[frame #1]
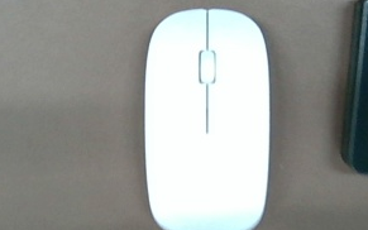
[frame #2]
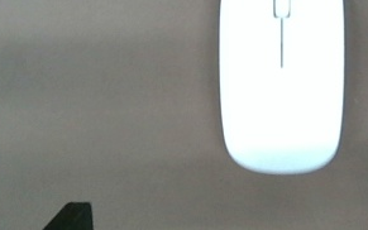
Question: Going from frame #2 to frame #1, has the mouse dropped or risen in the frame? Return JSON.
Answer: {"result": "dropped"}

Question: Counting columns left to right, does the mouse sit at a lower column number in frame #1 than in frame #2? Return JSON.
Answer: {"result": "yes"}

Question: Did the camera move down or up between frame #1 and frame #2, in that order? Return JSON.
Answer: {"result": "down"}

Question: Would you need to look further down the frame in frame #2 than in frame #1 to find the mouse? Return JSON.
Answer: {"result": "no"}

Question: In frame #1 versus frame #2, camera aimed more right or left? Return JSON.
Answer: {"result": "right"}

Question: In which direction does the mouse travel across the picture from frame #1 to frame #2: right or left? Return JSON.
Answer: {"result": "right"}

